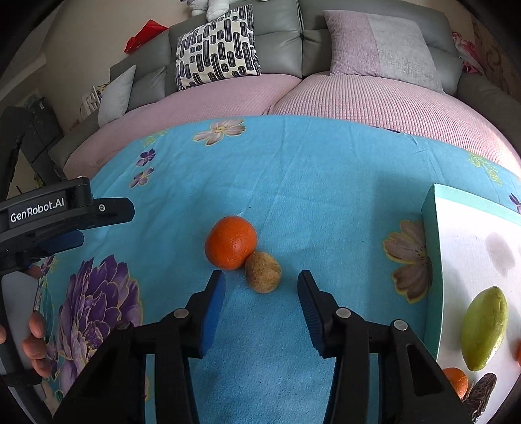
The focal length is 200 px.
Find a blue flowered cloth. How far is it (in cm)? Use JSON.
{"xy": [309, 196], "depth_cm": 17.2}
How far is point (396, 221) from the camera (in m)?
0.138
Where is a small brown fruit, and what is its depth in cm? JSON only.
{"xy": [263, 271], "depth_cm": 11.8}
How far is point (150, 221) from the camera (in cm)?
19.3
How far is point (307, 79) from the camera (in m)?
0.524
